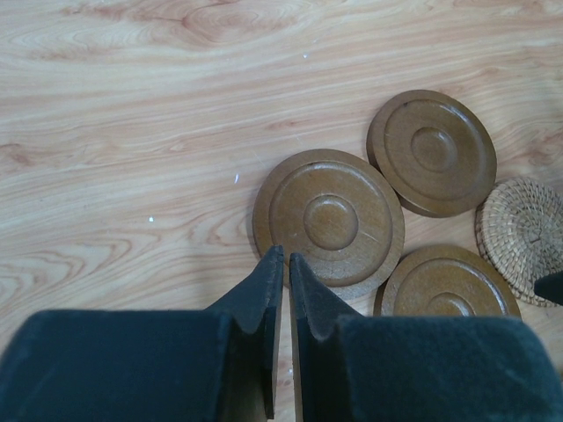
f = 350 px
[request] If every pixel's x is replaced by the image width minus x, which side of the woven rattan disc near (519,221) does the glossy grooved brown disc near (431,147) land on, left or right?
[reply] right
[request] After the woven rattan disc near (519,221) and the glossy grooved brown disc near (431,147) trade places, the glossy grooved brown disc near (431,147) ends up on which side of where it started in the image, right or left?
[reply] right
[request] Were the photo printed and hung upside down on a wall, which of the glossy grooved brown disc near (431,147) or the woven rattan disc near (519,221) would be seen nearer the floor?
[reply] the glossy grooved brown disc
